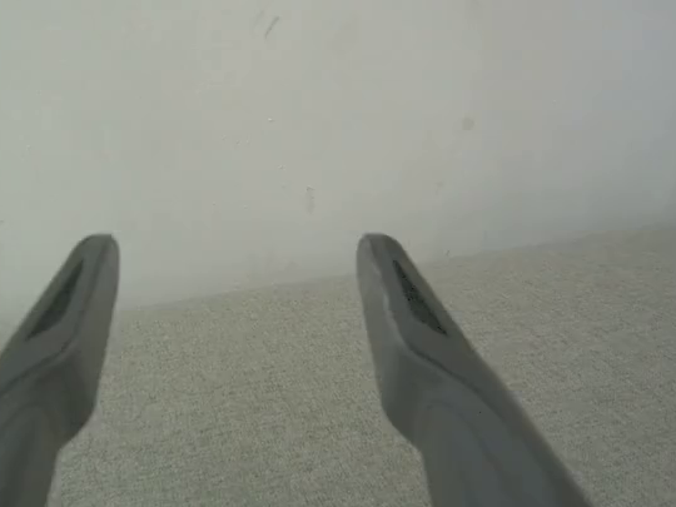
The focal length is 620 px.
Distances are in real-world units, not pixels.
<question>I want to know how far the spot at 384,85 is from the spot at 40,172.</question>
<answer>23.7 cm</answer>
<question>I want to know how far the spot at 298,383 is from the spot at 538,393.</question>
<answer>9.7 cm</answer>
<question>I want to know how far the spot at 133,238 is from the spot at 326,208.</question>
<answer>14.1 cm</answer>
